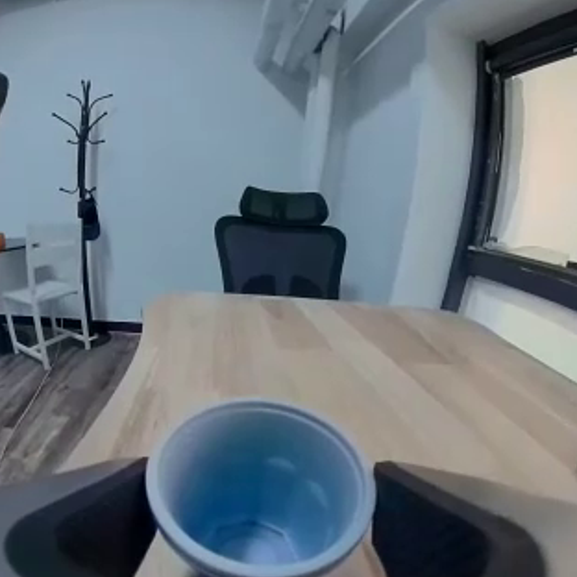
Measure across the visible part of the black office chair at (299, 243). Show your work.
True span ≈ 52.8 cm
Endpoints: (216, 238), (345, 247)
Apparent span = sqrt((345 - 216)^2 + (247 - 238)^2) = 129 px
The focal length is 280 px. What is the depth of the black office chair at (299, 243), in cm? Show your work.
Distance = focal length * true span / apparent span = 280 * 52.8 / 129 = 114.6 cm
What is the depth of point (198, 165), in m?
1.717
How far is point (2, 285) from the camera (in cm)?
155.2
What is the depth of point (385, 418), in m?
0.248
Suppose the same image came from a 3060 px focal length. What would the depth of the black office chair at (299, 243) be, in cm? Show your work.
Distance = focal length * true span / apparent span = 3060 * 52.8 / 129 = 1252.5 cm
